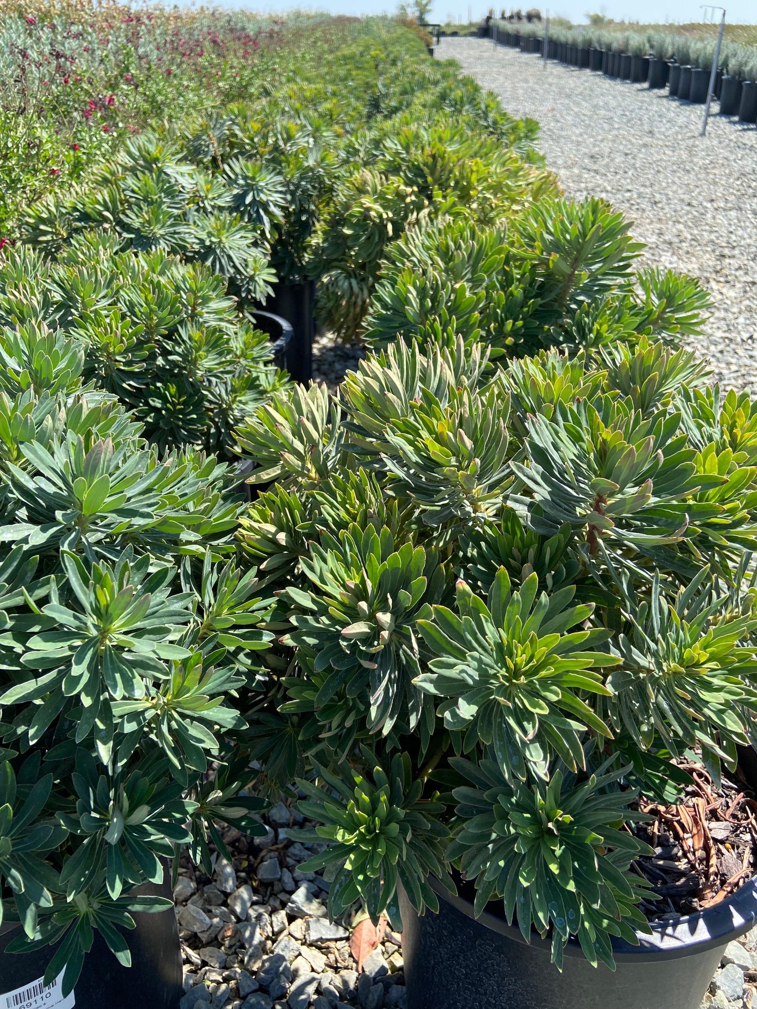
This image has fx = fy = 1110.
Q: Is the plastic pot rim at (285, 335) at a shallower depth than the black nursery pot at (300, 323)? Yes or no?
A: yes
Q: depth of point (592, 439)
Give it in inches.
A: 51.9
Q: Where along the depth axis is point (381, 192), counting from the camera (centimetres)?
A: 242.5
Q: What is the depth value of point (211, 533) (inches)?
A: 56.4
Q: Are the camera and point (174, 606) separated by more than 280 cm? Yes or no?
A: no
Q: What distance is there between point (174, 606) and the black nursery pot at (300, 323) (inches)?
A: 70.8
